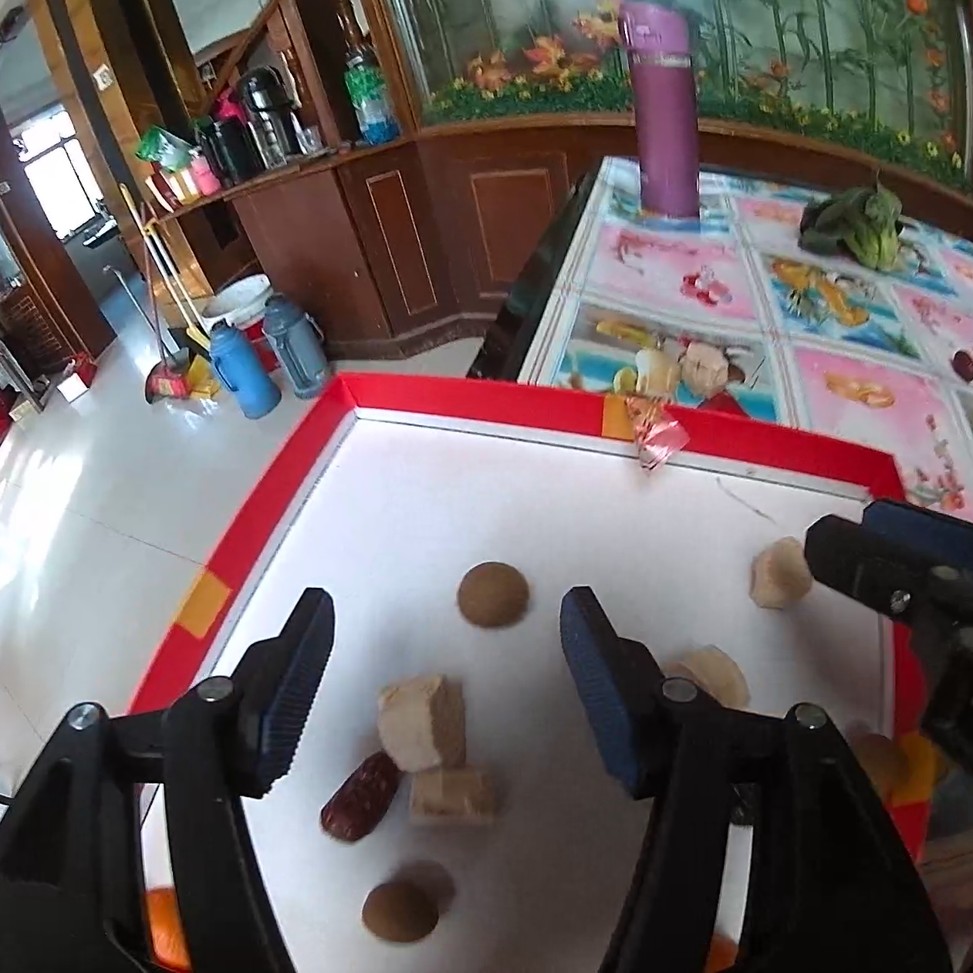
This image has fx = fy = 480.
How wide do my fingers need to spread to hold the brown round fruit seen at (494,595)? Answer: Looks like 2.5 centimetres.
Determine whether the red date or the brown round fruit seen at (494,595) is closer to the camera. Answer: The red date is closest.
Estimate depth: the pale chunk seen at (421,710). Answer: Close to 11.5 centimetres.
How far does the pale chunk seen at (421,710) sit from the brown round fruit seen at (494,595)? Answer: About 5.1 centimetres apart.
